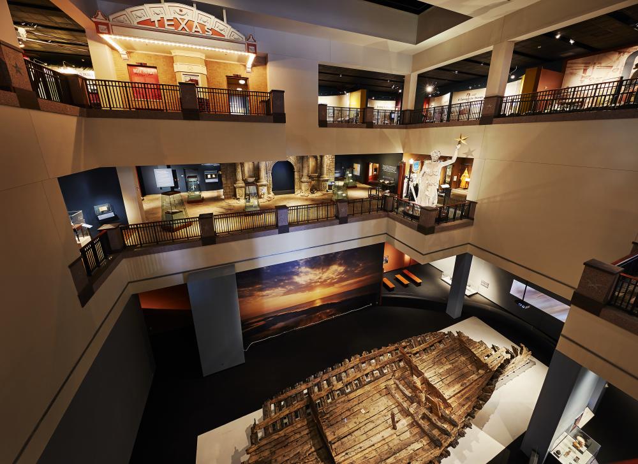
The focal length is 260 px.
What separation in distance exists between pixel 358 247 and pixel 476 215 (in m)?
5.02

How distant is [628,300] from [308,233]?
323 inches

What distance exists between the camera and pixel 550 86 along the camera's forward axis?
13500mm

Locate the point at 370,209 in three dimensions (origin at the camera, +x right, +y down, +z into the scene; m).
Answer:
(2.25, -0.99, 11.45)

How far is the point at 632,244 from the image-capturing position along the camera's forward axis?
22.5ft

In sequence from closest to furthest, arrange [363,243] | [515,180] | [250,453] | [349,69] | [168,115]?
[250,453], [168,115], [515,180], [363,243], [349,69]

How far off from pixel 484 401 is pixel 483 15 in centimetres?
1262

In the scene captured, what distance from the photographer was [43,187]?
4801mm

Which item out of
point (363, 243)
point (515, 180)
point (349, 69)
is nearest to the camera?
point (515, 180)

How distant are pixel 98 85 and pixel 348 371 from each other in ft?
35.6

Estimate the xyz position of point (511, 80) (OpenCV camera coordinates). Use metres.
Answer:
(11.32, -8.91, 15.36)

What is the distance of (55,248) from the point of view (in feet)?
16.0

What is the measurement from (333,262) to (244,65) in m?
9.91

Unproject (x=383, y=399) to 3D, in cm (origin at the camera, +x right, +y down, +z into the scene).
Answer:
(165, 433, 672)

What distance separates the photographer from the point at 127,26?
785 centimetres

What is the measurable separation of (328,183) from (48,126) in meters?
12.4

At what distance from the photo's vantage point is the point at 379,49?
12.8 metres

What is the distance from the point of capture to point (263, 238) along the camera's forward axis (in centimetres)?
940

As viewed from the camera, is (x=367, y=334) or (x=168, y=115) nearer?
(x=168, y=115)

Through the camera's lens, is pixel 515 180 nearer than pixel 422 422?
No

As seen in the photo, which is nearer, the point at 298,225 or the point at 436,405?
the point at 436,405

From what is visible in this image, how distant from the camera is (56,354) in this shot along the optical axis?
14.7ft

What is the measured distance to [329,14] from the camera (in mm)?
10438
